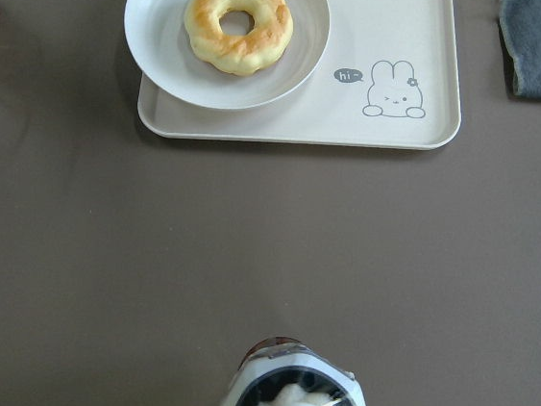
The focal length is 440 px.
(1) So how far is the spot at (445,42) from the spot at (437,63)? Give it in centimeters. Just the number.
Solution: 2.7
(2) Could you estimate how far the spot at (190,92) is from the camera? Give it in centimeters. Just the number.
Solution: 42.5
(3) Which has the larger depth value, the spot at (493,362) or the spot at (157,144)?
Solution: spot at (157,144)
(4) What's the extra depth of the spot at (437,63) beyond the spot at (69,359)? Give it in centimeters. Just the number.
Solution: 7.6
